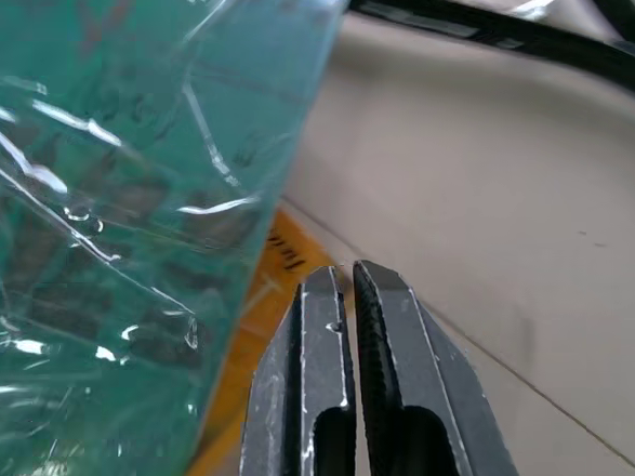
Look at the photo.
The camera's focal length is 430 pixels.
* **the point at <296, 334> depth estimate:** 7.2 cm.
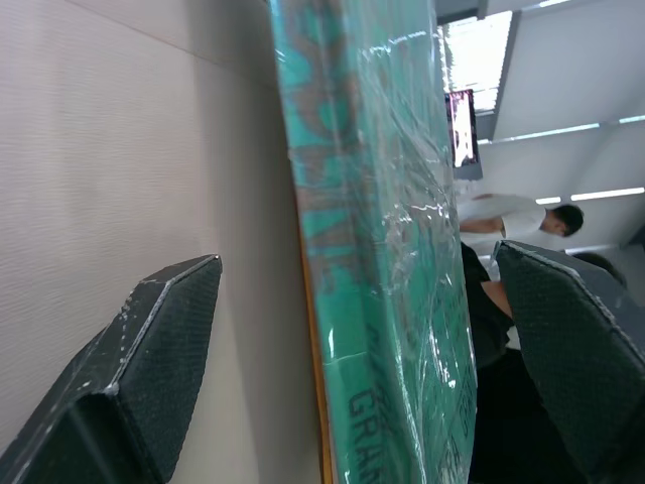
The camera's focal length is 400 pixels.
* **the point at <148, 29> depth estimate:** 11.2 cm.
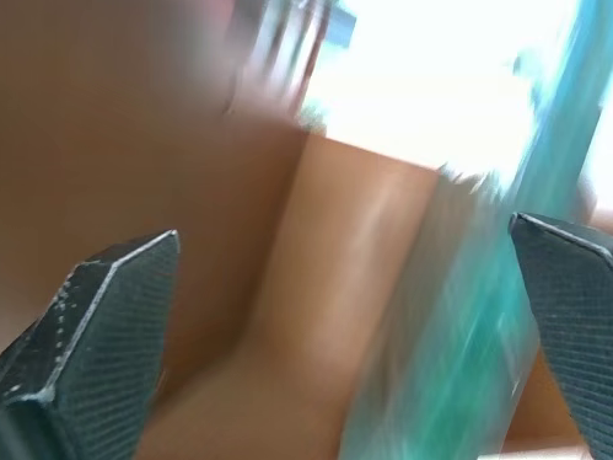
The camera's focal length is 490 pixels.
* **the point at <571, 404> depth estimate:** 8.7 cm.
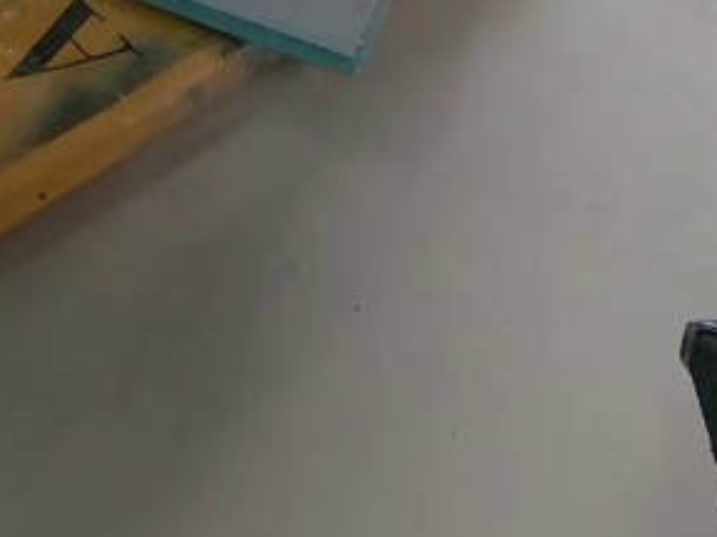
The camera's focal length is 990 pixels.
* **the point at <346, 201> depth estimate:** 21.5 cm.
